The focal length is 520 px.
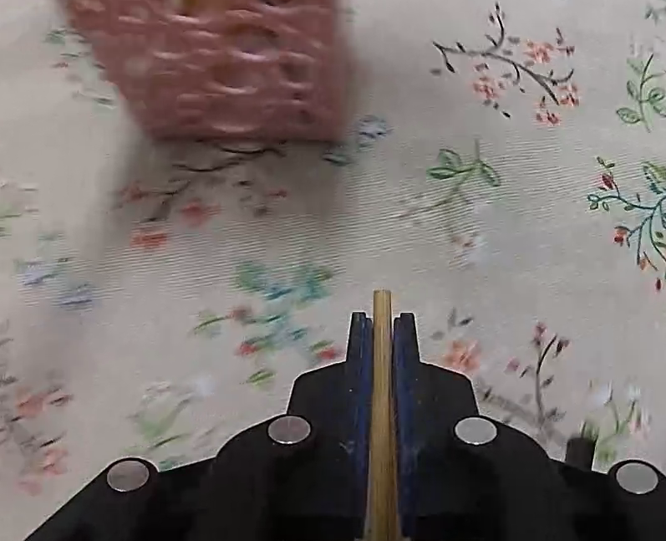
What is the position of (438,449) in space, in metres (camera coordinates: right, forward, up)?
(0.016, 0.079, -0.029)

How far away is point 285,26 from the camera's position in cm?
10.7

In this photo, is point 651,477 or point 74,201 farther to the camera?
point 74,201

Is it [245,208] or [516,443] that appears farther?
[245,208]

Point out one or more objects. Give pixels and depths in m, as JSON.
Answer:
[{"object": "floral tablecloth", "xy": [554, 177], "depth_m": 0.157}, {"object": "pink lattice holder", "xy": [220, 35], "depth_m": 0.112}]

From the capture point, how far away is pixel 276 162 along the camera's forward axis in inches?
6.38

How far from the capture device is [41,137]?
0.166 metres

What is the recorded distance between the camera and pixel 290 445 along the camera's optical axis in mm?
80

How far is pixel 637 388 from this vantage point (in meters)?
0.140

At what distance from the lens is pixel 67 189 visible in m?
0.162

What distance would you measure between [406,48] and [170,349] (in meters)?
0.129

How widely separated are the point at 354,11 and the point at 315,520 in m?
0.170

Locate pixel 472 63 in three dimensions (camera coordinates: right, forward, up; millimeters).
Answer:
(49, 168, 73)

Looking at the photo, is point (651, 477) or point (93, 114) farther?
point (93, 114)

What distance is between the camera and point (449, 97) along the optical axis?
6.48 inches

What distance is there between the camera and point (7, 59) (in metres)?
0.173

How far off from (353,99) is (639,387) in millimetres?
135
